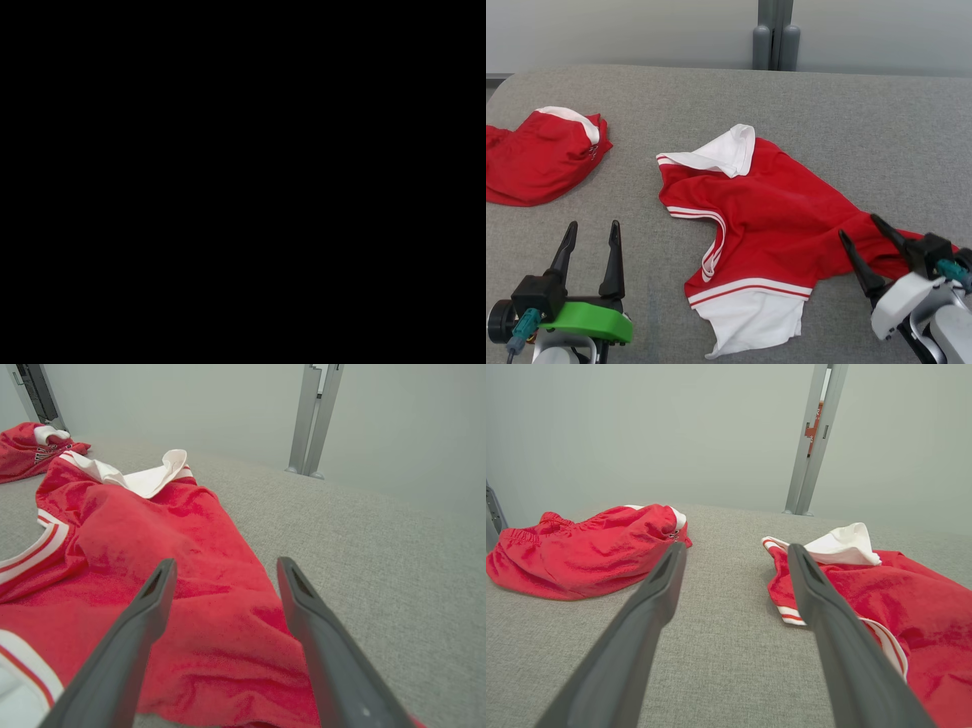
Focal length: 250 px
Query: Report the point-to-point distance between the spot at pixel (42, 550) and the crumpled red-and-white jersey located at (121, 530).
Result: about 7.7 cm
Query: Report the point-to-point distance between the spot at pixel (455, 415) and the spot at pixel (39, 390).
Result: about 130.4 cm
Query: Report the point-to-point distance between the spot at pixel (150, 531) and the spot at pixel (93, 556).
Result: about 5.2 cm
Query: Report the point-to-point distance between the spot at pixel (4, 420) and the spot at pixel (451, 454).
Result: about 116.7 cm
